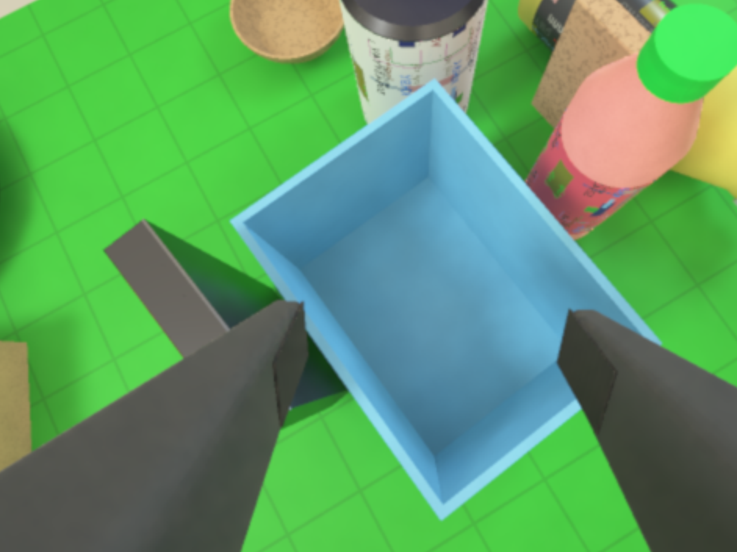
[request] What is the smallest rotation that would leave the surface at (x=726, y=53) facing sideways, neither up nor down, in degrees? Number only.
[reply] 90
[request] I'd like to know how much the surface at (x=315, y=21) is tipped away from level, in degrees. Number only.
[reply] 0
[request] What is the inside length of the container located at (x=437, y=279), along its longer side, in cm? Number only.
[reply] 14.7
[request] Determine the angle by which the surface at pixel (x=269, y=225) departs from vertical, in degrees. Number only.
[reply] 0
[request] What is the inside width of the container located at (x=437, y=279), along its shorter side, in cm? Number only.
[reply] 10.7
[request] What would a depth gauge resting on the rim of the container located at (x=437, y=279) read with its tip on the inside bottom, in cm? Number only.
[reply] 9.4
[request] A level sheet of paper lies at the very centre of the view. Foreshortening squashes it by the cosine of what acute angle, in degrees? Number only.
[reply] 14
